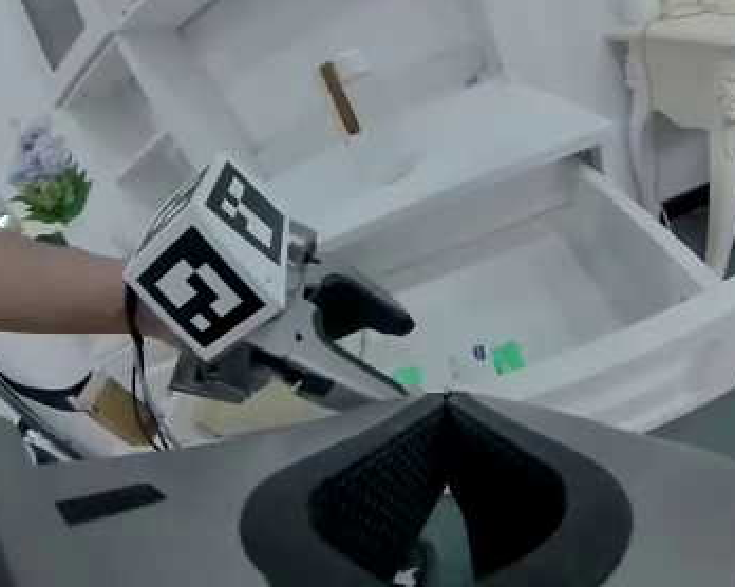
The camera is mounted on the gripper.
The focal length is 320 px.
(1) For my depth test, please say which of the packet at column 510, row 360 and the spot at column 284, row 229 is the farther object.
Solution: packet at column 510, row 360
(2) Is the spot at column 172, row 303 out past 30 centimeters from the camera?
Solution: no
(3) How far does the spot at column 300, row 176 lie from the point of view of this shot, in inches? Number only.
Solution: 27
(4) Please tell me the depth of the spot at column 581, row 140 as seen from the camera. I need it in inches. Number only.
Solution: 9
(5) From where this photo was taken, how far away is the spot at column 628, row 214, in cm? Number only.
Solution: 20
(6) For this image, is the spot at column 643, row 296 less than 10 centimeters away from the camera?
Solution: no
